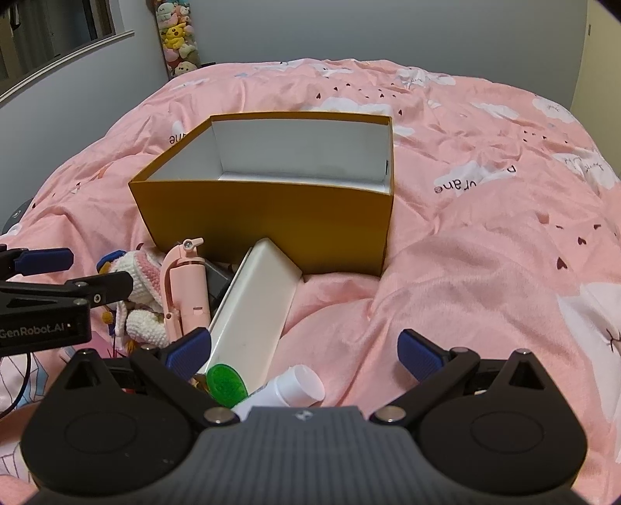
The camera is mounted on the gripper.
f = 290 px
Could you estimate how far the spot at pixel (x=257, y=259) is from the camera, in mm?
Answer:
280
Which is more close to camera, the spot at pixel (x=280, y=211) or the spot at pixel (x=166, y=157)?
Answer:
spot at pixel (x=280, y=211)
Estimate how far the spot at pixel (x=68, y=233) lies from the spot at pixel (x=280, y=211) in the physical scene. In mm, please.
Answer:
302
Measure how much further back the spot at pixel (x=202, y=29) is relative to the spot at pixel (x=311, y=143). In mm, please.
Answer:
1149
